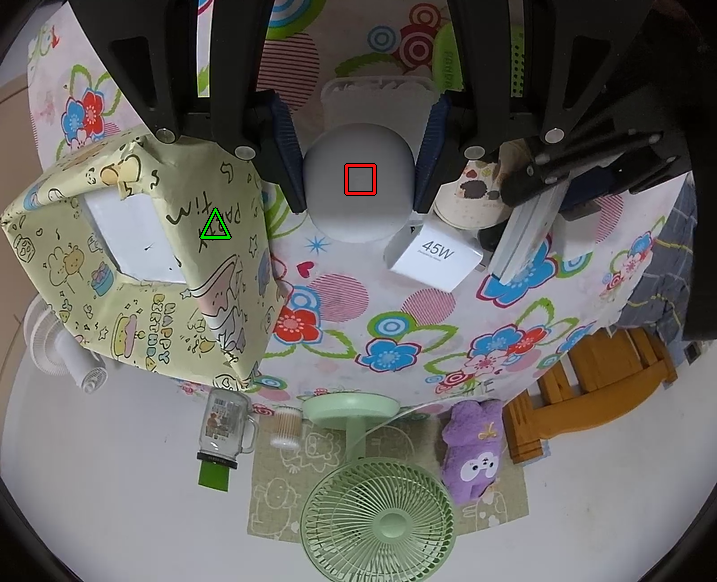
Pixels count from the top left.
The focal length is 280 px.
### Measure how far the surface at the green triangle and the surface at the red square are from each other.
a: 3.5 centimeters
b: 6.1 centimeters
b: 6.1 centimeters

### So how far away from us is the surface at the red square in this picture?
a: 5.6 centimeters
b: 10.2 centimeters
b: 10.2 centimeters

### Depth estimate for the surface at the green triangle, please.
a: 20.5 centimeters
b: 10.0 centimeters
b: 10.0 centimeters

